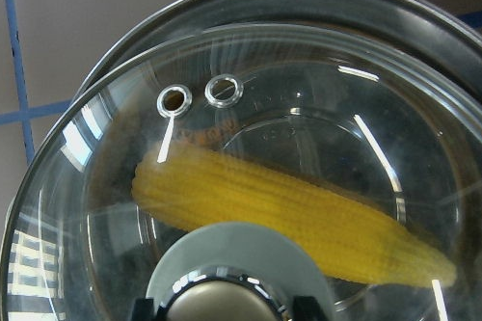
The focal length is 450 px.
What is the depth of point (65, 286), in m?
0.243
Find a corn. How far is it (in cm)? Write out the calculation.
Position in the image: (284, 201)
Opposite edges: (136, 169), (455, 272)
Span in the image = √((455 − 136)² + (272 − 169)²) = 335 px
Physical span ≈ 16.4 cm
Depth = focal length × physical span ÷ span in the image = 450 × 16.4 ÷ 335 = 22.0 cm
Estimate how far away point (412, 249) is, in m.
0.218
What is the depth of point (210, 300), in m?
0.134
